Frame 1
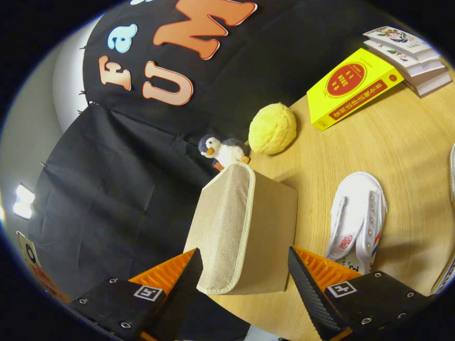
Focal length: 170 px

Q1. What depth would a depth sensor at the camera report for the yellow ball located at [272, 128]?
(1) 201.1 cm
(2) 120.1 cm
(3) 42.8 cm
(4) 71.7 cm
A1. 3

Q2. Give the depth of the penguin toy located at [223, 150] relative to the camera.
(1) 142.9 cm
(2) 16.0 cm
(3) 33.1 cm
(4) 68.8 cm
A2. 4

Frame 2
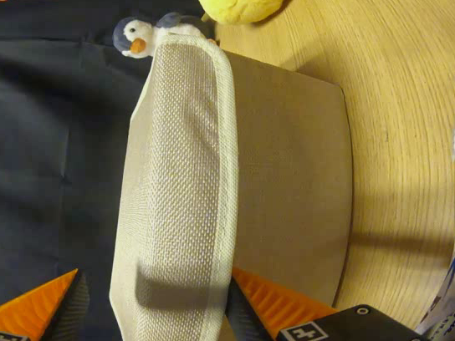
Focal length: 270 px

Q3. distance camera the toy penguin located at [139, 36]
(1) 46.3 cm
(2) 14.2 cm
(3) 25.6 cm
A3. 1

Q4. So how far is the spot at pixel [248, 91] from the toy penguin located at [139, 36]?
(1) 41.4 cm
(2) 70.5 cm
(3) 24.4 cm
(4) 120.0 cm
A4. 1

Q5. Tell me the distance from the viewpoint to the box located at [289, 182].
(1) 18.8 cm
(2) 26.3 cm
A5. 1

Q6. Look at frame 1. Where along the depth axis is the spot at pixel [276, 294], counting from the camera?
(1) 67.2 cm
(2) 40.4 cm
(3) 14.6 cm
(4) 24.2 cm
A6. 4

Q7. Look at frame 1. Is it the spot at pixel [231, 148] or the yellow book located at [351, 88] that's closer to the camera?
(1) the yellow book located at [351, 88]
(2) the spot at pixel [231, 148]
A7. 1

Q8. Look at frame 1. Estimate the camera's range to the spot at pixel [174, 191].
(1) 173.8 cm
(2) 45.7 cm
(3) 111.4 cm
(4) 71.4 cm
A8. 3

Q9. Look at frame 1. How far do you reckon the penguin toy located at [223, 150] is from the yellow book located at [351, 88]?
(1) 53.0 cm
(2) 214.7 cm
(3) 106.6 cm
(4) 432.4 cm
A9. 1

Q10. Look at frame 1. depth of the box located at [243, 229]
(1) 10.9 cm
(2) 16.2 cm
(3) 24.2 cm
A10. 3

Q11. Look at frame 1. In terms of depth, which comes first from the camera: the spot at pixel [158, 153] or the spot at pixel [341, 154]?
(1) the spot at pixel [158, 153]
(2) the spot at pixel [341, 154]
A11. 2

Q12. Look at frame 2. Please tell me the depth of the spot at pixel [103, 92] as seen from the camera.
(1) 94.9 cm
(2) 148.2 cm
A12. 1

